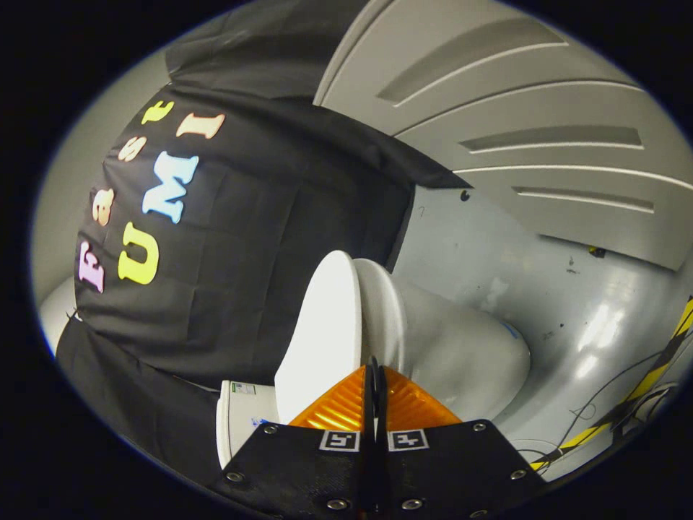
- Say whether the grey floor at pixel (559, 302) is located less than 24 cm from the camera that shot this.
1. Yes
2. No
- 2.
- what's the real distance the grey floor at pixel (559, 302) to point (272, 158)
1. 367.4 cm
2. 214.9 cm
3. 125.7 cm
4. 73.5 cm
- 3.
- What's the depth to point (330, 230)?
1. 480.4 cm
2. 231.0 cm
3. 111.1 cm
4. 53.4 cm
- 3.
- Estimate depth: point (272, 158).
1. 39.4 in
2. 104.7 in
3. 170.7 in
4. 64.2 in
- 1.
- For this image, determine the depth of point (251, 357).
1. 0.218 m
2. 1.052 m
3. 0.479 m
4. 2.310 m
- 2.
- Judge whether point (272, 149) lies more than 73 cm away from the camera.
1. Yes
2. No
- 1.
